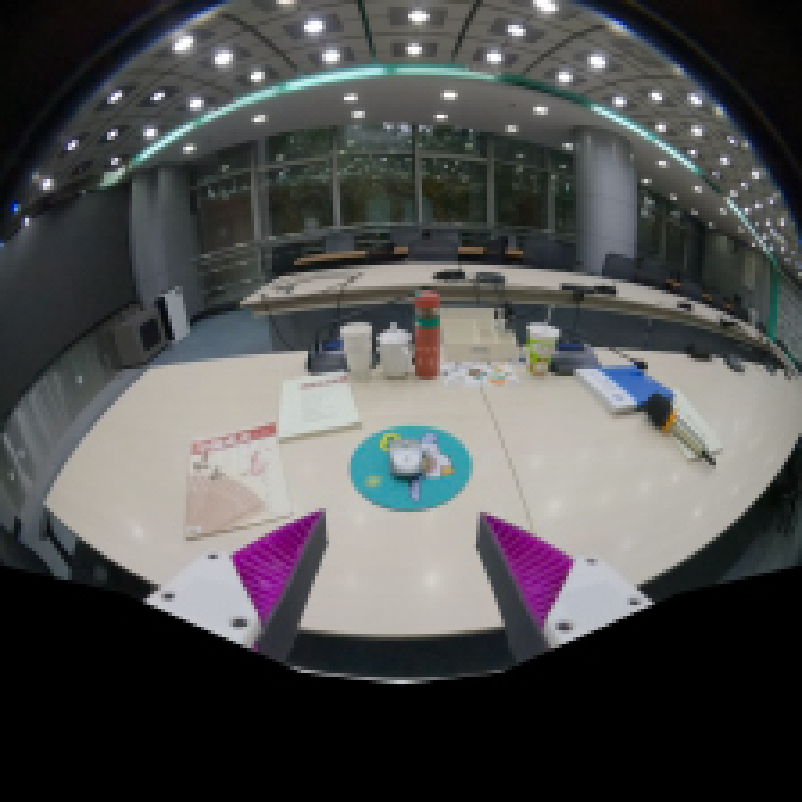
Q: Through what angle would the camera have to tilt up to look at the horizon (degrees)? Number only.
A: 34
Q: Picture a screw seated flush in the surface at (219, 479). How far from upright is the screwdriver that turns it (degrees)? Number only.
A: 0
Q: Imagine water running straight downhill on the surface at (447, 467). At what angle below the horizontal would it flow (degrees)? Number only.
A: 2
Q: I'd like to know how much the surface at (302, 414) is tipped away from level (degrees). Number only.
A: 2
